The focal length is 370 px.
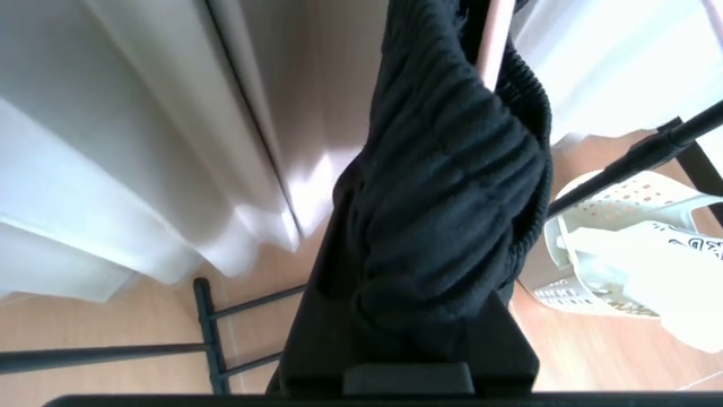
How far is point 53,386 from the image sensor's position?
1.070 m

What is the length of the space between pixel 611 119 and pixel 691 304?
2.196 ft

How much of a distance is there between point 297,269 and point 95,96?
0.868 metres

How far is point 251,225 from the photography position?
1.104 meters

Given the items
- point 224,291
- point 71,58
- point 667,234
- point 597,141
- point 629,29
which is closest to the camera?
point 71,58

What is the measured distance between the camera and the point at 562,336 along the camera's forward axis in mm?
1180

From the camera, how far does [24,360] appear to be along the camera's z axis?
0.396 meters

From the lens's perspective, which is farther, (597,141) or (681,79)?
(597,141)

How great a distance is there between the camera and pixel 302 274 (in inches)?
48.15

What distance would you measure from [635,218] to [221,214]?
1216mm

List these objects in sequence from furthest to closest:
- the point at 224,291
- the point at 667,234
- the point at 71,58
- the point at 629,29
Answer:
1. the point at 224,291
2. the point at 667,234
3. the point at 629,29
4. the point at 71,58

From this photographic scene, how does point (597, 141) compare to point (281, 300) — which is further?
point (597, 141)

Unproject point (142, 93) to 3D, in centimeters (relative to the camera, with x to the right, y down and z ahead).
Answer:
(-29.0, -15.4, 50.0)

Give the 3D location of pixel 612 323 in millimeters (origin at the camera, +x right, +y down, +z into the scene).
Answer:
(849, 387, 1201)

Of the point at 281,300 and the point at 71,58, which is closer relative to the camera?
the point at 71,58

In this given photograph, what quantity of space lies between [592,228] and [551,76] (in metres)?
0.582

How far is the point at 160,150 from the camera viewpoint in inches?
23.57

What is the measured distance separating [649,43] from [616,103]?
1.083 feet

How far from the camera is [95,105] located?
0.453 m

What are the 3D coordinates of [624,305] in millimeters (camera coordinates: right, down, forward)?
(674, 249, 913)

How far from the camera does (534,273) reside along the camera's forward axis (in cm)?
108.7

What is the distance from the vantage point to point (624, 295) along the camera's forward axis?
96.8cm

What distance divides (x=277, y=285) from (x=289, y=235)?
20.9 cm
